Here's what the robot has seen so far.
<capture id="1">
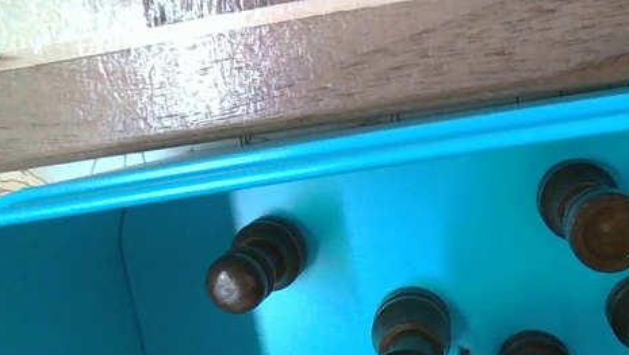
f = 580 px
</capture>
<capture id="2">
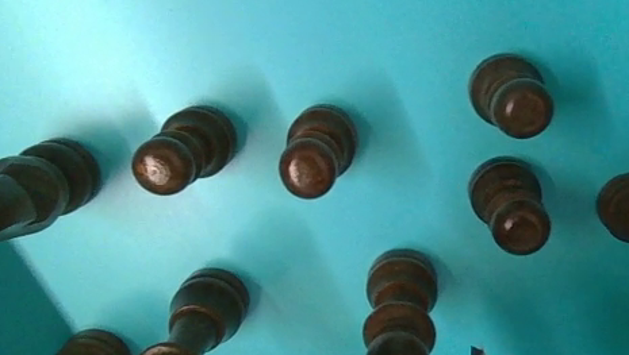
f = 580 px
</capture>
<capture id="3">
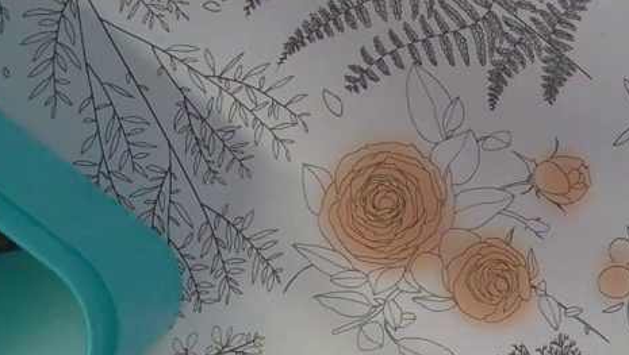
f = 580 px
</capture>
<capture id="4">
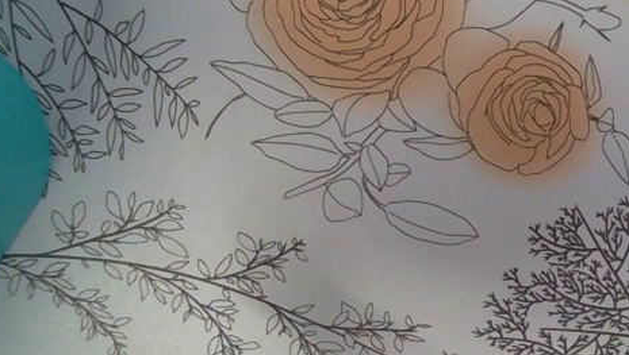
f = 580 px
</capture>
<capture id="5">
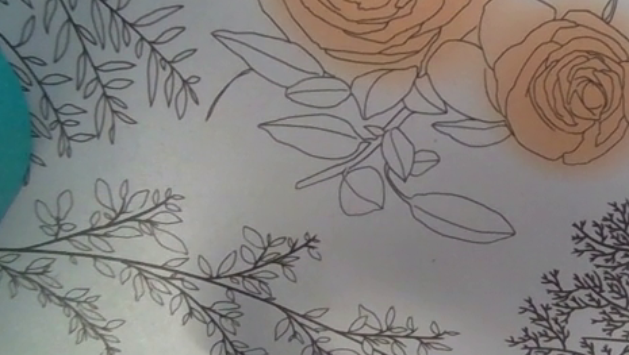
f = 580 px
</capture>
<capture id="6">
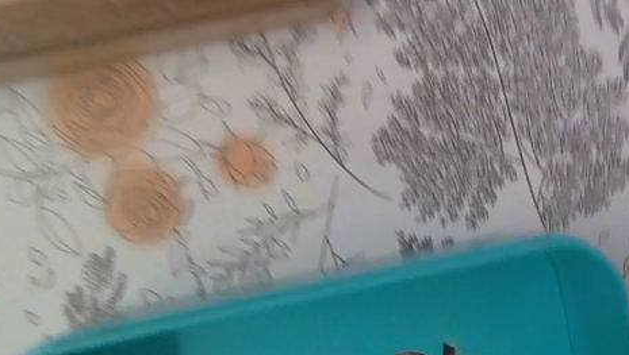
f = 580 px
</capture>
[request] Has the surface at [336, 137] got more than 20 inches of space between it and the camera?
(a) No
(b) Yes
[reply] (a)
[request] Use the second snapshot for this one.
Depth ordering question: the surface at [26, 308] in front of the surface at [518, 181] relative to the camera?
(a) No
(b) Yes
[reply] (a)
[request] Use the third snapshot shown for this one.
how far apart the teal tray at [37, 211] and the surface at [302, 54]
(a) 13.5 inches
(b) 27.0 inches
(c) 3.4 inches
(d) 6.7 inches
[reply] (c)
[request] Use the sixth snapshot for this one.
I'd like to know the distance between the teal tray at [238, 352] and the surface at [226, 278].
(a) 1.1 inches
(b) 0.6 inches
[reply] (a)
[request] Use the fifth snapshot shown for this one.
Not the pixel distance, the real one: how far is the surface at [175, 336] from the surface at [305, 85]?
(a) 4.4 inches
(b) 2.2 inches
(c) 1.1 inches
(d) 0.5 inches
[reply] (b)
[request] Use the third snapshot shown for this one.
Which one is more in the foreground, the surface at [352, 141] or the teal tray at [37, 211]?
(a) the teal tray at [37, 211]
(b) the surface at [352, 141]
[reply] (a)
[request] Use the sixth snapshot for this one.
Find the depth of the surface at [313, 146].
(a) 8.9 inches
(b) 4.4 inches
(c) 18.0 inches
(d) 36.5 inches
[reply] (a)
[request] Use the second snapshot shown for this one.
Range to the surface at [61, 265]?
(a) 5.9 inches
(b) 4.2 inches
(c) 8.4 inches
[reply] (a)
